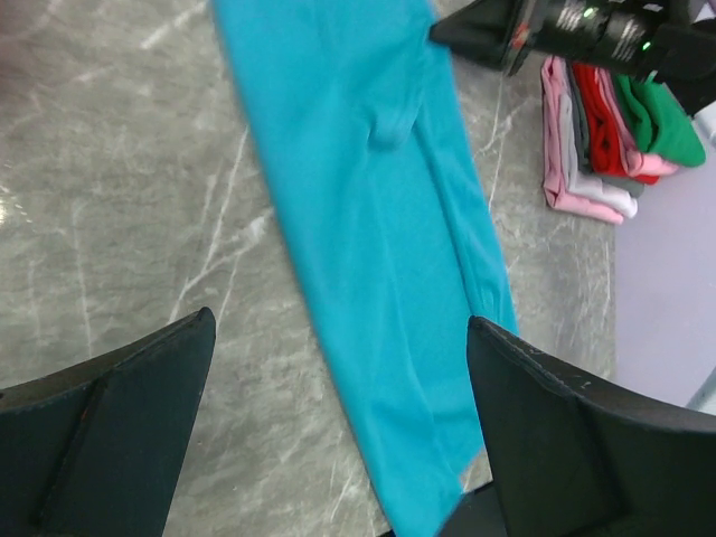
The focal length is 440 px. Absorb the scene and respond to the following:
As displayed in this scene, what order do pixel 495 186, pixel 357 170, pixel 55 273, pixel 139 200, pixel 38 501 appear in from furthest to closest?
1. pixel 495 186
2. pixel 357 170
3. pixel 139 200
4. pixel 55 273
5. pixel 38 501

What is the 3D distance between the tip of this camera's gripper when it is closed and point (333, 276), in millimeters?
203

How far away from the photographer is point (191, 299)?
282 mm

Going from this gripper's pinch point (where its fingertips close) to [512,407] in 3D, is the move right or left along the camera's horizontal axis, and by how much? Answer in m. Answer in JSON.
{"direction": "right", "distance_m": 0.043}

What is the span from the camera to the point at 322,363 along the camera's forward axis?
13.79 inches

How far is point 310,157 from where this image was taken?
0.335 m

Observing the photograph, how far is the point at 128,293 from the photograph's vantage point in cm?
25.7

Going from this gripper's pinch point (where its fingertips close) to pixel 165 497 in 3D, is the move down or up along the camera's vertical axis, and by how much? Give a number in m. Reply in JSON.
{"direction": "down", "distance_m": 0.041}

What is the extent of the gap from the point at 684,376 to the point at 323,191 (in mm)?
728

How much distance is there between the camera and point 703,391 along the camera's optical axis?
1.371 feet

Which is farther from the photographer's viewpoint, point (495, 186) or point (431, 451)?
point (495, 186)

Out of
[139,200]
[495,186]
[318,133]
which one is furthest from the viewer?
[495,186]

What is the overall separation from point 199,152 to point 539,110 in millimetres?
495

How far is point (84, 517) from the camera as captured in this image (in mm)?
81

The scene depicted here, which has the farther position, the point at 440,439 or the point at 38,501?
the point at 440,439

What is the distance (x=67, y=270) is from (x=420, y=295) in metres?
0.289

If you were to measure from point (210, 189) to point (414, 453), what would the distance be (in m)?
0.298

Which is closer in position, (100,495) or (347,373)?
(100,495)

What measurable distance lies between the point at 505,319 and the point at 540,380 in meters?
0.448

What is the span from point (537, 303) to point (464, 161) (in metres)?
0.238

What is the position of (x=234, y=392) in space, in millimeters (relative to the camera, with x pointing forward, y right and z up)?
(300, -84, -83)

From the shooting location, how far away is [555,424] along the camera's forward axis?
0.082 metres

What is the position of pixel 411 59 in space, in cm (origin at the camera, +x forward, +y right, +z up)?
(40.8, 5.1, 19.8)

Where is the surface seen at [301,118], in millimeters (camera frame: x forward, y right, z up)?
(331, -42, 116)

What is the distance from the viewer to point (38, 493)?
69mm

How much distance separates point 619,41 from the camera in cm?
38.2

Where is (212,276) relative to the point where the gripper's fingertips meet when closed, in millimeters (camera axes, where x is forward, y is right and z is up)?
(142, -90, 14)
